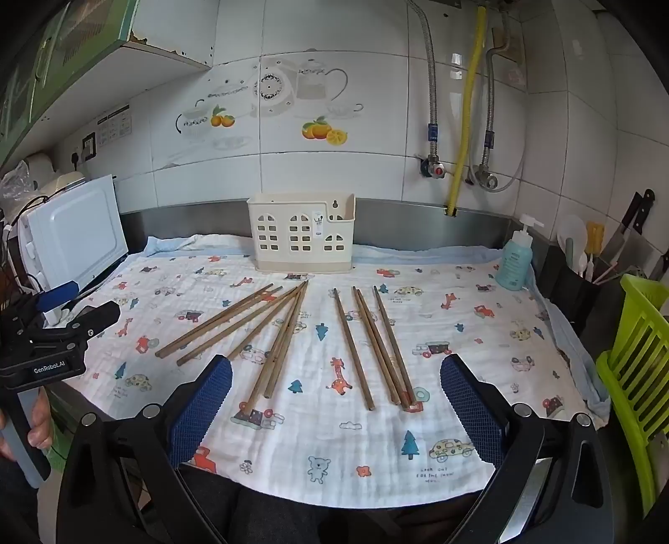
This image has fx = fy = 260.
What is the distance between the camera and the cream plastic utensil holder at [301, 232]?
=> Along the camera's viewing axis, the cream plastic utensil holder at [301, 232] is 17.7 in out.
distance camera the teal soap bottle at [516, 255]
=> Measured from the camera, the teal soap bottle at [516, 255] is 16.7 in away.
Quick one: depth of the spot at pixel [390, 69]?
=> The depth at the spot at pixel [390, 69] is 15.9 in.
Tell me the distance between the cream plastic utensil holder at [301, 232] and the teal soap bottle at [516, 255].
=> distance from the cream plastic utensil holder at [301, 232] to the teal soap bottle at [516, 255] is roughly 16.9 in
